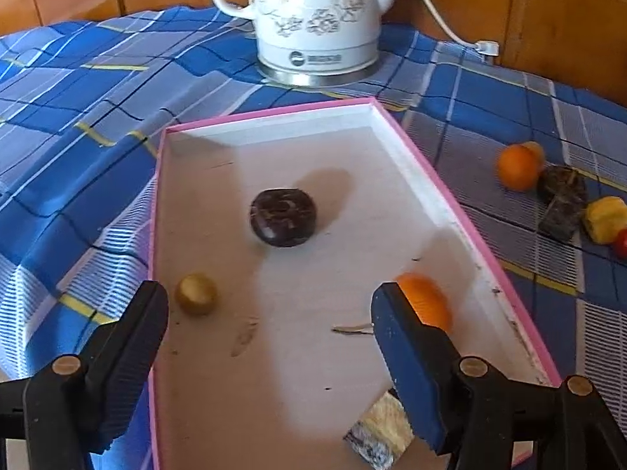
Q1. Under the convention that brightness falls off with distance from the lens in a depth image, which object shows up more dimly, the white floral kettle or the small yellow fruit at 195,293?
A1. The white floral kettle

Q2. From the camera's view, a person staring at the small yellow fruit at 195,293 hears 'look at the white floral kettle'. Which way do they turn, right or left?
A2. Right

Q3. Counting objects from the left edge of the photo, would the white floral kettle be counted before the small yellow fruit at 195,293?
A3. No

Q4. Suppose the white floral kettle were placed in the small yellow fruit at 195,293's spot. Would it appear larger in the camera image than it does now?
A4. Yes

